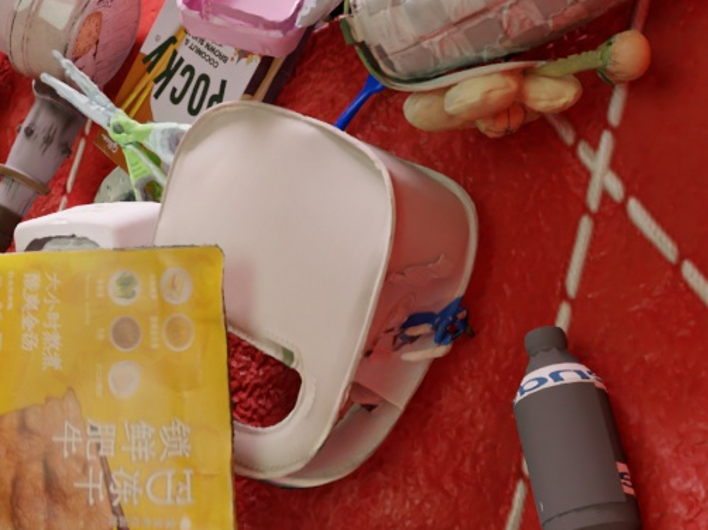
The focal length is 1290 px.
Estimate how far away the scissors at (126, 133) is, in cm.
86.1
